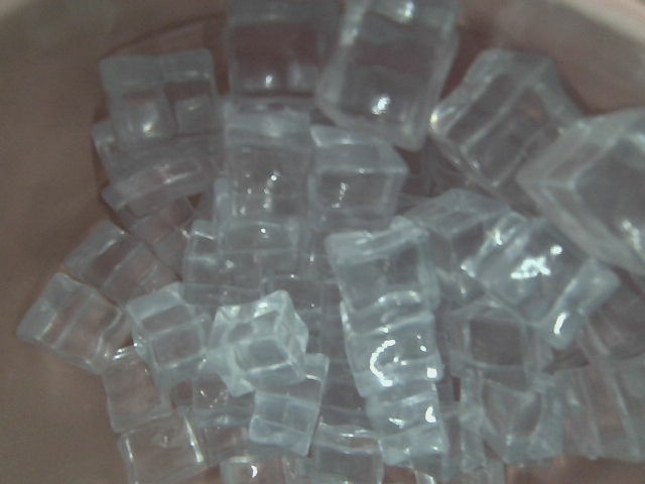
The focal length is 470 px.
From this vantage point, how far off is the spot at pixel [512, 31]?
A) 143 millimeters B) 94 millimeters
B

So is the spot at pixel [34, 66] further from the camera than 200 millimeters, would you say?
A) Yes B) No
B

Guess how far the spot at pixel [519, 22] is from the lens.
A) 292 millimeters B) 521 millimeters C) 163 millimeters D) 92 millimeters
D

